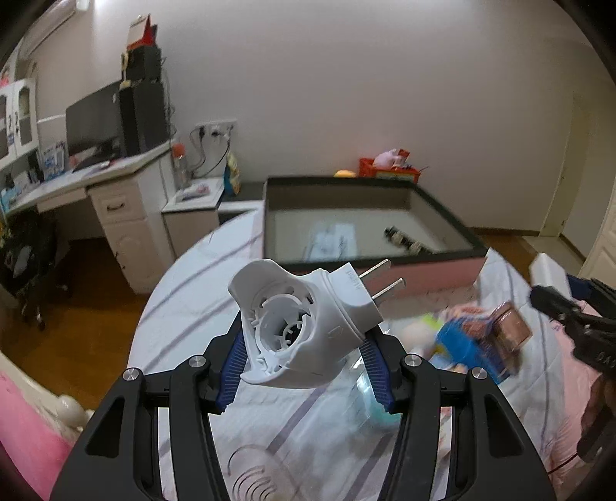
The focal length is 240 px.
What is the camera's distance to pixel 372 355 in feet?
0.28

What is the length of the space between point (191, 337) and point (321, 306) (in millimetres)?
168

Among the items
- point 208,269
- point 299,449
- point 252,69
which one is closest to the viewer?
point 299,449

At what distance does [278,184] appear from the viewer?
0.39 metres

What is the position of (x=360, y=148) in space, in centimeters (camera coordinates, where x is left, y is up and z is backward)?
(-35.8, 63.8, -130.9)

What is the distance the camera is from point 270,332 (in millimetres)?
105

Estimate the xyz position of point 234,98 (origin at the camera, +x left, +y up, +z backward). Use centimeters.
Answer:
(36.6, 84.8, -105.8)

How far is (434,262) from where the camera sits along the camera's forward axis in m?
0.23

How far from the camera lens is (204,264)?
11.17 inches

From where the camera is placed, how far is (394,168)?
3.961 ft

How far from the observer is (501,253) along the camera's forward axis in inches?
61.72

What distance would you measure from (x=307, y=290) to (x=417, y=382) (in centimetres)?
5.6

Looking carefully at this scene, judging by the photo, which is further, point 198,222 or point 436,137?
point 436,137

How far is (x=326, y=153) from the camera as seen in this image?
1.31 m

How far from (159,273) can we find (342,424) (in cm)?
118.9

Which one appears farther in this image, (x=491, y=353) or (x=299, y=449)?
(x=491, y=353)

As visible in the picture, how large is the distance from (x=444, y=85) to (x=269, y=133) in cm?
120.1

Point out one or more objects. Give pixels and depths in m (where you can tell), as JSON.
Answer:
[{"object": "desk", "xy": [115, 189], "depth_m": 0.753}, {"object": "rose-gold can", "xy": [508, 326]}, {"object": "paper sheet", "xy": [330, 241], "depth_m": 0.275}]
